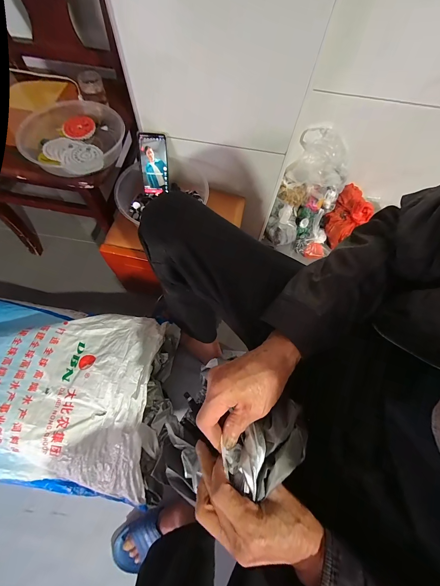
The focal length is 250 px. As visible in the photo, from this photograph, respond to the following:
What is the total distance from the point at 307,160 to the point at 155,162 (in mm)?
595

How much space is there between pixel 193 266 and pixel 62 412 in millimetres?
445

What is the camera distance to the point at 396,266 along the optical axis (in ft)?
0.950

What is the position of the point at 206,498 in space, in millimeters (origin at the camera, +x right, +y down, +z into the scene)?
(-15, 236, 284)

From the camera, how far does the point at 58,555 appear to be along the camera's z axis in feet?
2.008

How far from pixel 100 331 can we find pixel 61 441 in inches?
9.59

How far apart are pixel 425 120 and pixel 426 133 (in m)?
0.054

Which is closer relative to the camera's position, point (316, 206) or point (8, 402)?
point (8, 402)

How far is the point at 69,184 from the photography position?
562 mm

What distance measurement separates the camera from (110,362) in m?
0.575

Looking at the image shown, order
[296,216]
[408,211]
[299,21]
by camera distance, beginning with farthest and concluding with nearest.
[296,216], [299,21], [408,211]

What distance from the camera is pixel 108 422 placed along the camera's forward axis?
1.775 feet

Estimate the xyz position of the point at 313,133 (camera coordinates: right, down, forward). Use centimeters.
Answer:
(32.5, -55.7, 85.8)

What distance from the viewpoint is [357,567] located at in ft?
0.815

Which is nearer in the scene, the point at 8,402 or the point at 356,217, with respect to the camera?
the point at 8,402

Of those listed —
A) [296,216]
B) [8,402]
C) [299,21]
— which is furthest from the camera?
[296,216]

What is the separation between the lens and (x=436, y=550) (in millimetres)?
239

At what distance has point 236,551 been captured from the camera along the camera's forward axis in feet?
0.796

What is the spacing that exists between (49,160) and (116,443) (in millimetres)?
640

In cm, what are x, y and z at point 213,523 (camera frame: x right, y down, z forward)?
(-0.8, 25.4, 27.1)

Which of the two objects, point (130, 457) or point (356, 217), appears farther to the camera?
point (356, 217)

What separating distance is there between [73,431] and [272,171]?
81.6 centimetres

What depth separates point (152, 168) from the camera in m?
0.672
